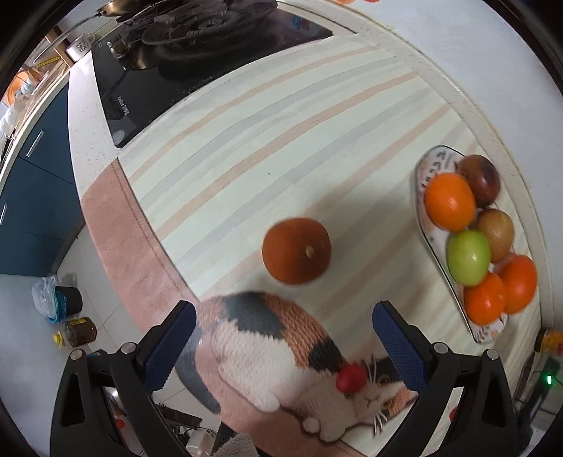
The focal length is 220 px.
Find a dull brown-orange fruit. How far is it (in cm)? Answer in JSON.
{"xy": [296, 246], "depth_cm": 14.5}
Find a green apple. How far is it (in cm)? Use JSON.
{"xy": [468, 252], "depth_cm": 15.2}
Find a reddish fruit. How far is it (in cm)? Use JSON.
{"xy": [352, 377], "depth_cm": 16.1}
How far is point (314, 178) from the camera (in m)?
0.209
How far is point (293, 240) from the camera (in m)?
0.147
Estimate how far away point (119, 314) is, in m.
0.903
